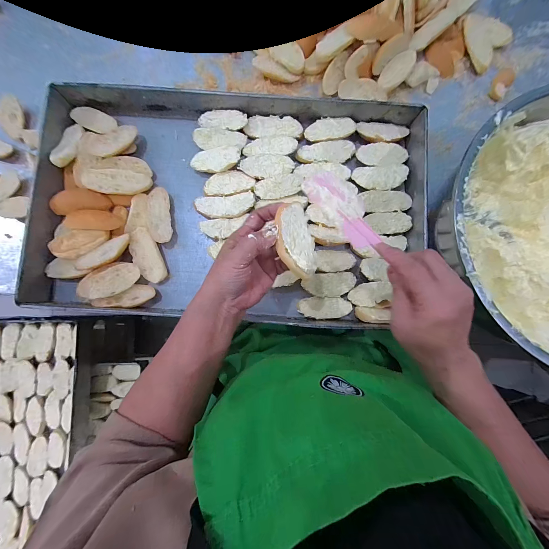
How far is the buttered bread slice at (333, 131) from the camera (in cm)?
42.3
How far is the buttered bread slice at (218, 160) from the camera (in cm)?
41.3
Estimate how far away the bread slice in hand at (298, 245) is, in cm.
25.8
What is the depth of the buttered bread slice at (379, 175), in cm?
41.4
